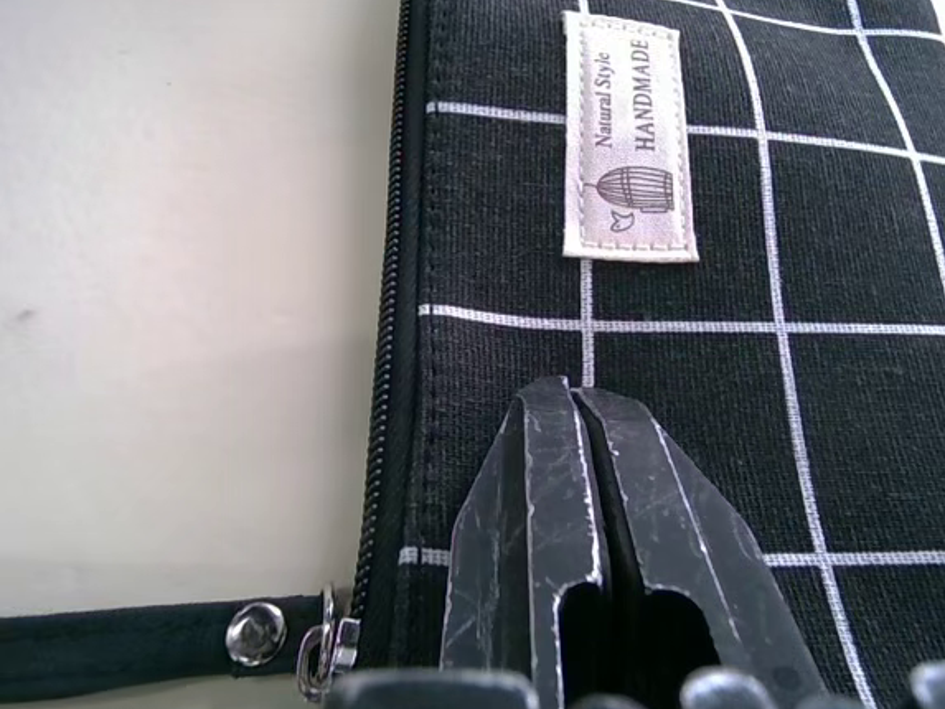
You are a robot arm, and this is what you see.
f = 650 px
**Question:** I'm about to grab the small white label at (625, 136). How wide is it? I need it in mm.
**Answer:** 24 millimeters

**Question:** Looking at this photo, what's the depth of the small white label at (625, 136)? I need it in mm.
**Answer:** 121 millimeters

